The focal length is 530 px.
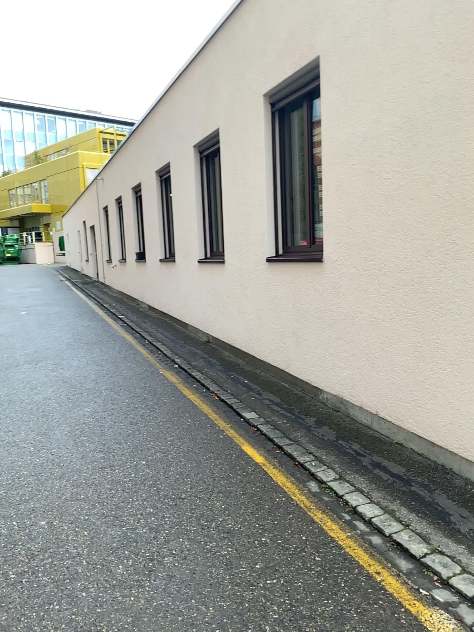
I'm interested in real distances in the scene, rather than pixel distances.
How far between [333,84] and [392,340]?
2180mm

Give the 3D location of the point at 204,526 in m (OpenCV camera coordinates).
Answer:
(-0.17, 1.20, 2.91)

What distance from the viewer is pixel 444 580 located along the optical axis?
2467 millimetres

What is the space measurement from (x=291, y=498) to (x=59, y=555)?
1.37 metres

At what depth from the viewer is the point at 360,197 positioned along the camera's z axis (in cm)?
409

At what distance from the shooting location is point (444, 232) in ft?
10.8

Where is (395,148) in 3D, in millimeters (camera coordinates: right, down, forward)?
(1103, -1116, 3641)

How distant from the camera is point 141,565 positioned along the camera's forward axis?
256 cm

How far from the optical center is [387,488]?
327 centimetres

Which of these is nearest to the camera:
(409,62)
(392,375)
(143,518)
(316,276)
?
(143,518)

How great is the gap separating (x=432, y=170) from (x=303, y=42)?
2.37 meters

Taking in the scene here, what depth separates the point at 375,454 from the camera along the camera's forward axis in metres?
3.72

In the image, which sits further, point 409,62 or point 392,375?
point 392,375

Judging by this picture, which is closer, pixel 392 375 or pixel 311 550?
pixel 311 550

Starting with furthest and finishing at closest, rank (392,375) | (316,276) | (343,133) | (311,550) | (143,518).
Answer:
(316,276), (343,133), (392,375), (143,518), (311,550)

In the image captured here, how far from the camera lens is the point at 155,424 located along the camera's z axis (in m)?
4.50

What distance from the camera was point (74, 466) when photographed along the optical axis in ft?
11.9

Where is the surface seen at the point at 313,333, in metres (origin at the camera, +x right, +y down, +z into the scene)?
(0.73, 0.23, 4.96)

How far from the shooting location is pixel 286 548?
2.70 m

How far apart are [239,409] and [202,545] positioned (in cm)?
222

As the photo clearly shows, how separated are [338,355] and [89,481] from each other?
231cm

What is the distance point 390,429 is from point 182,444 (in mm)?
1599

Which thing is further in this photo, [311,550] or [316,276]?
[316,276]
